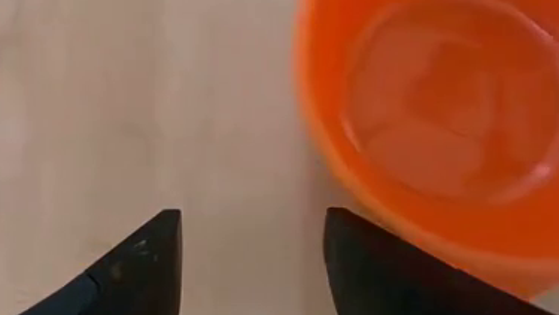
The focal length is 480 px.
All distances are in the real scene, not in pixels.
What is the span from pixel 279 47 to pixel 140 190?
62 mm

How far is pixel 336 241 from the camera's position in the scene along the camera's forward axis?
0.329 feet

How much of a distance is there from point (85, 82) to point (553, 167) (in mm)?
138

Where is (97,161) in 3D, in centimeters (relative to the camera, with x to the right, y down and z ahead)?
(-5.9, 0.1, 15.0)

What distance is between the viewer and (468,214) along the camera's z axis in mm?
132

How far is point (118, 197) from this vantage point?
14.8 cm

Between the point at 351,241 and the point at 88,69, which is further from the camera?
the point at 88,69

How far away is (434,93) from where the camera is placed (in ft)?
0.46

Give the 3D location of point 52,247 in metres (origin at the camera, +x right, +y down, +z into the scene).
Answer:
(-0.073, 0.029, 0.148)

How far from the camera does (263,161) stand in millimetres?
146

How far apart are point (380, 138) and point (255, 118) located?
0.04 m

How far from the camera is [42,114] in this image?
0.500ft

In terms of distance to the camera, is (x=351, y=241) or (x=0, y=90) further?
(x=0, y=90)

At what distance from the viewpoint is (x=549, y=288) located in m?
0.14

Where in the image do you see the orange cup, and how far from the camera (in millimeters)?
[476, 91], 140 millimeters

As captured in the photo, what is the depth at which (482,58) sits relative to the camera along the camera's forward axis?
0.462ft

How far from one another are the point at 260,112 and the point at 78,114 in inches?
2.37
